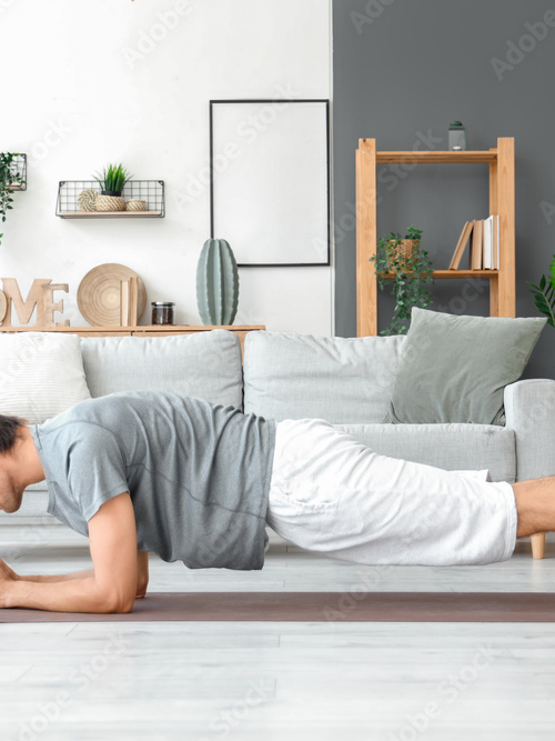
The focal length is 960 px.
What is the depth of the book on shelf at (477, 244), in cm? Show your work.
Endpoints: (477, 219), (476, 269)
Actual size ≈ 24.2 cm
Size in pixels = √((477 - 476)² + (269 - 219)²) = 50 px
Depth = focal length · actual size / size in pixels = 960 · 24.2 / 50 = 464.6 cm
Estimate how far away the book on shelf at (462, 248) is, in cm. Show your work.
Endpoints: (471, 221), (451, 270)
Actual size ≈ 25.4 cm
Size in pixels = √((471 - 451)² + (270 - 221)²) = 53 px
Depth = focal length · actual size / size in pixels = 960 · 25.4 / 53 = 460.1 cm
